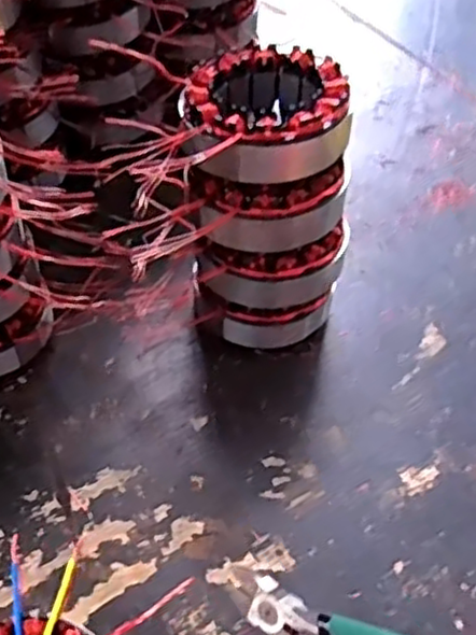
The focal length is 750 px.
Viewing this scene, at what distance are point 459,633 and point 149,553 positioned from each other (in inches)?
6.29

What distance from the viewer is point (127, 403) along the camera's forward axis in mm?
456

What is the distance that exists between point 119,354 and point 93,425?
0.057m

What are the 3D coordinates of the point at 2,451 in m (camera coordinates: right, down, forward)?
(-0.139, 0.079, 0.426)

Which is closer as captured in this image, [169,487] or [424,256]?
[169,487]

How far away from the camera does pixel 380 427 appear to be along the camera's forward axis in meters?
0.453

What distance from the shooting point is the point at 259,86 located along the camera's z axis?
17.05 inches

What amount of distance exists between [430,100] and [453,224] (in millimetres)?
136

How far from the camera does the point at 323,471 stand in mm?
433

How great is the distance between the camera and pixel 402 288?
20.66 inches

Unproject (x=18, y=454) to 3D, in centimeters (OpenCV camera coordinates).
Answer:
(-12.9, 8.1, 42.6)

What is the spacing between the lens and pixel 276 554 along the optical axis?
393mm

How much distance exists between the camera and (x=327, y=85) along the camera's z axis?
40.7 centimetres

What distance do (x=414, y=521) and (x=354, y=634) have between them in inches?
4.56

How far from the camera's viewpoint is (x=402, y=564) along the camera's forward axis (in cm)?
39.4

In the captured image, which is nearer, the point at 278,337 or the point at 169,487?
the point at 169,487

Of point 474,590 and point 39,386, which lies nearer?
point 474,590

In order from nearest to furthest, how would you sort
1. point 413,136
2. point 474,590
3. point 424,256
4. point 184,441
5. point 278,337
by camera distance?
point 474,590
point 184,441
point 278,337
point 424,256
point 413,136

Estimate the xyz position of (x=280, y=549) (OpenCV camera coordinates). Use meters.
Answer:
(0.023, 0.124, 0.395)

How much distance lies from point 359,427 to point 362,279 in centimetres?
11.6

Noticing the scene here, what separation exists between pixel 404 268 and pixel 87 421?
0.790 feet

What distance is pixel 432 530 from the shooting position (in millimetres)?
408

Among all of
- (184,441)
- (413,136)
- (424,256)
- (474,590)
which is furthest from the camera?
(413,136)
